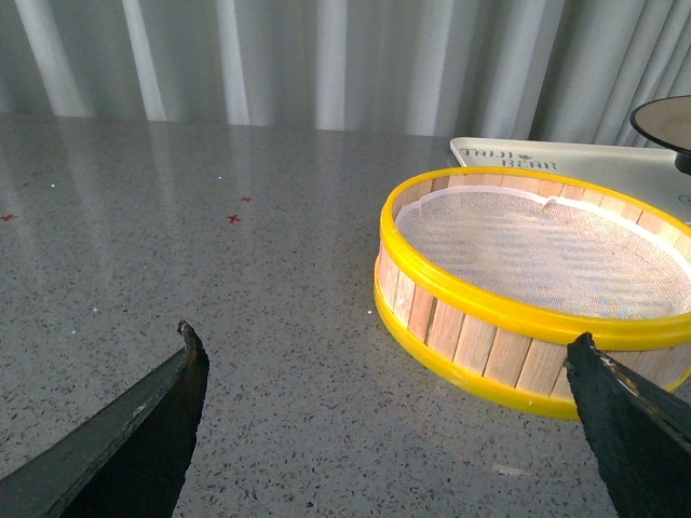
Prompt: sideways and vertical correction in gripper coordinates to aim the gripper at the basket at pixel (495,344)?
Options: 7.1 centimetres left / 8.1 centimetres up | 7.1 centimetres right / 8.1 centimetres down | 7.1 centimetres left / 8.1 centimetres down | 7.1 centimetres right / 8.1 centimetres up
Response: 7.1 centimetres right / 8.1 centimetres down

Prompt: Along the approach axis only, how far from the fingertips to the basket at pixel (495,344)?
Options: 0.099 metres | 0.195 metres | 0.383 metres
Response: 0.099 metres

